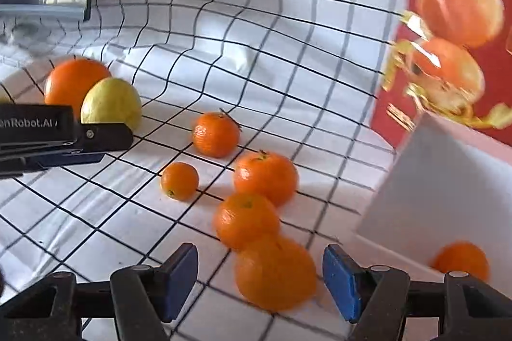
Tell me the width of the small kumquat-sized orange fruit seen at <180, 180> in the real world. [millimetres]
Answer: 31 millimetres
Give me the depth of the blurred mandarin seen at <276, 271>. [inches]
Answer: 7.6 inches
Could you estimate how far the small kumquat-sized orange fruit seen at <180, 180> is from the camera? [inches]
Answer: 10.8 inches
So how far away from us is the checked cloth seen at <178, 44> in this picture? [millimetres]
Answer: 461 millimetres
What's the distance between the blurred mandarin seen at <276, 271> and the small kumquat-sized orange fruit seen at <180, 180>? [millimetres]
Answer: 118 millimetres
